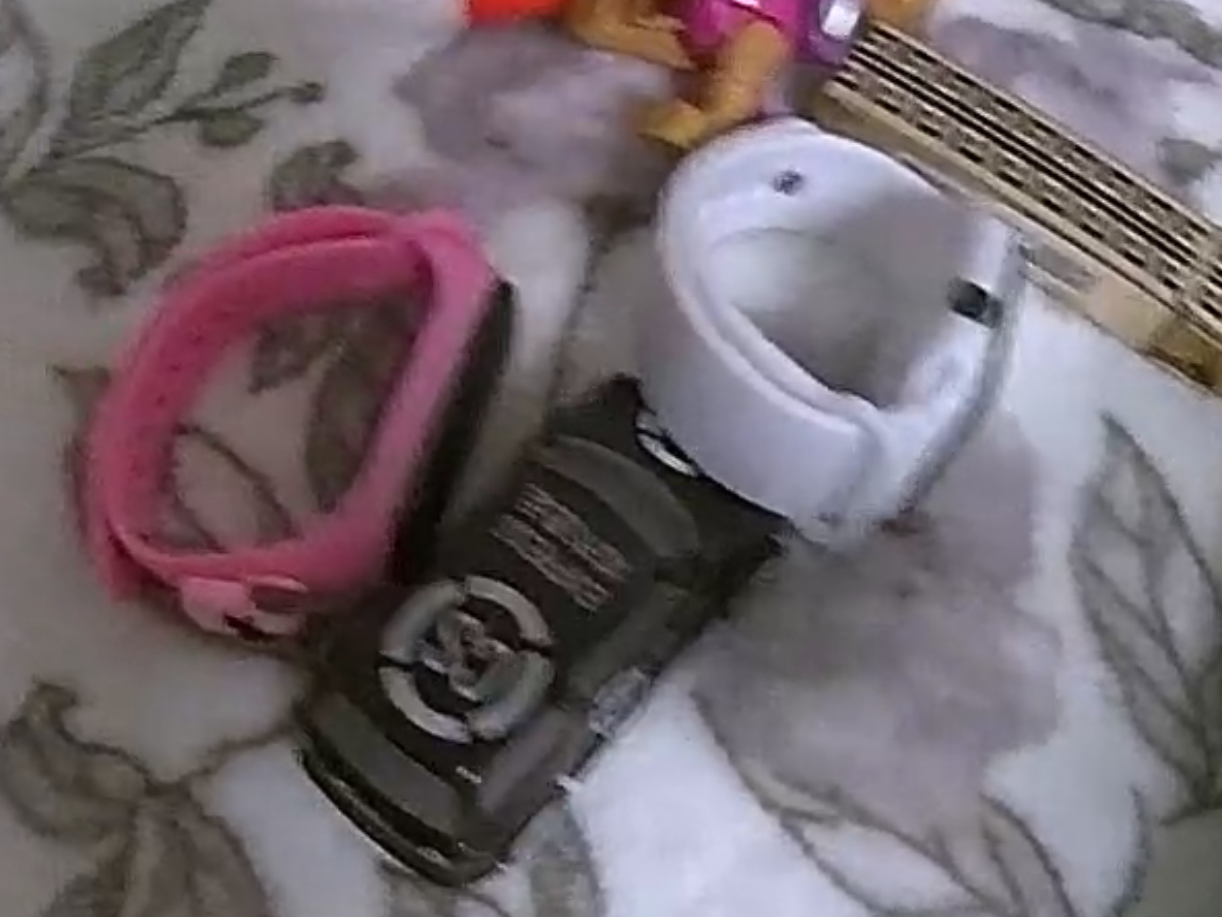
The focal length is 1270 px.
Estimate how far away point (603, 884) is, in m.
0.162
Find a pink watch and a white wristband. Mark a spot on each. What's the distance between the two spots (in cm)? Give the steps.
Pink watch: at (335, 255), depth ~ 16.7 cm
White wristband: at (841, 310), depth ~ 18.6 cm
Gap across the image ~ 7.2 cm
Depth gap = 18.6 - 16.7 = 1.9 cm
Distance = sqrt(gap across the image**2 + depth gap**2) = sqrt(7.2**2 + 1.9**2) = 7.4 cm
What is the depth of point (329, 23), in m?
0.194
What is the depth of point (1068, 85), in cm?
19.7
